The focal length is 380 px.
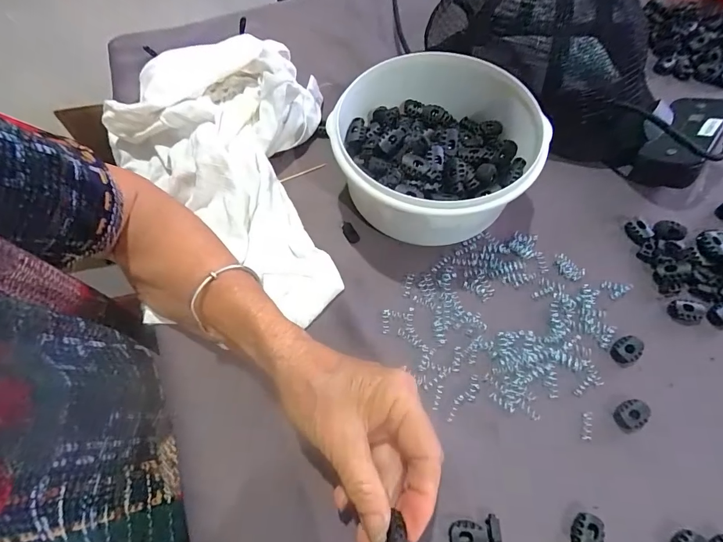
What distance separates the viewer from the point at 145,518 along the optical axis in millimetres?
245

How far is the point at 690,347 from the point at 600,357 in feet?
0.23

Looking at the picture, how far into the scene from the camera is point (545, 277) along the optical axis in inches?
12.25

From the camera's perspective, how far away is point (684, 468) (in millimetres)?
249

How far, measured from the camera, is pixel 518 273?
12.33 inches

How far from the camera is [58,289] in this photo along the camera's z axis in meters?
0.26

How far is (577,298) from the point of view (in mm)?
301

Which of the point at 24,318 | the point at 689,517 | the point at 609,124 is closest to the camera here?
the point at 24,318

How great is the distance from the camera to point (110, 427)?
0.756 feet

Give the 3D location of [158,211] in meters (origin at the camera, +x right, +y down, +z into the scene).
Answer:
(-0.153, -0.045, 0.286)

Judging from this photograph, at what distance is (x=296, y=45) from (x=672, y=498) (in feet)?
1.83

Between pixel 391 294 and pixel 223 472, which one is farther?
pixel 391 294

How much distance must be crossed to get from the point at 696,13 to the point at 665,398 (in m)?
0.44

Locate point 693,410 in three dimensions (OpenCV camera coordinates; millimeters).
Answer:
(232, 98, 265)

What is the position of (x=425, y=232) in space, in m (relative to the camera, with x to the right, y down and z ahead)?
(0.051, -0.031, 0.303)

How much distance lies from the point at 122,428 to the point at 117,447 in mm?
11

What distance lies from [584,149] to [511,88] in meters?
0.11

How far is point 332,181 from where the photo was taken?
0.37 meters

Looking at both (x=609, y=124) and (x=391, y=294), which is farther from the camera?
(x=609, y=124)

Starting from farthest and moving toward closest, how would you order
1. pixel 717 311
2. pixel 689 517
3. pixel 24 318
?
pixel 717 311 > pixel 689 517 > pixel 24 318

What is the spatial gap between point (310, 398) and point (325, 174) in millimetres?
226

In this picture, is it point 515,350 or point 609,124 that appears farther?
point 609,124

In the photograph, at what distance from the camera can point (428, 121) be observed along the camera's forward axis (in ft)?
1.10
